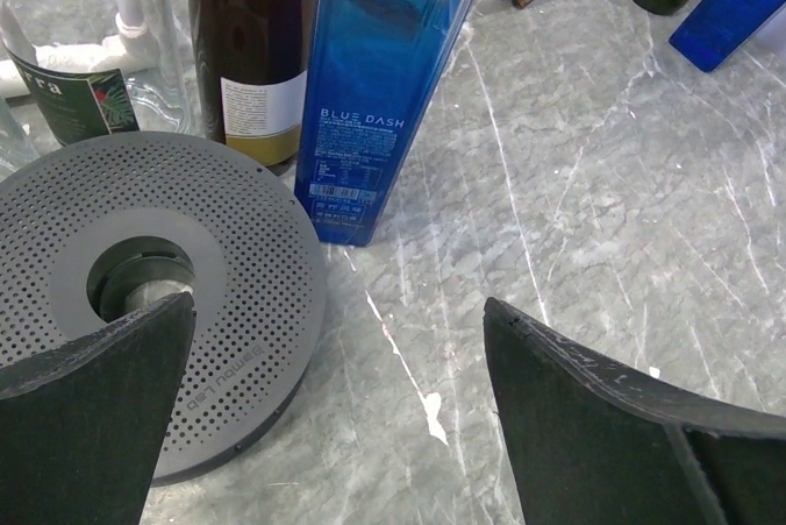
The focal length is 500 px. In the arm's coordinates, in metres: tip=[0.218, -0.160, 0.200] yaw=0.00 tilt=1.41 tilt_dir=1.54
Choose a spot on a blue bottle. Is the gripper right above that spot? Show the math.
Blue bottle: at (391, 7)
Going straight down, the gripper lands at: (289, 424)
Offset right in the picture ≈ 0.015 m
Offset up in the picture ≈ 0.121 m
Picture right, in the arm's axes = (cos(yaw), sin(yaw)) = (cos(0.00), sin(0.00)) = (1.000, 0.000)
Picture up, in the arm's axes = (-sin(yaw), cos(yaw)) = (0.000, 1.000)
Move = offset right × picture right + offset up × picture up = 0.015 × (1.000, 0.000) + 0.121 × (0.000, 1.000) = (0.015, 0.121) m
New position = tip + move = (0.218, -0.160) + (0.015, 0.121) = (0.233, -0.039) m
Distance to move = √(0.015² + 0.121²) = 0.122 m
Lined up (within 0.02 m)? 0.122 ≥ 0.02, so no
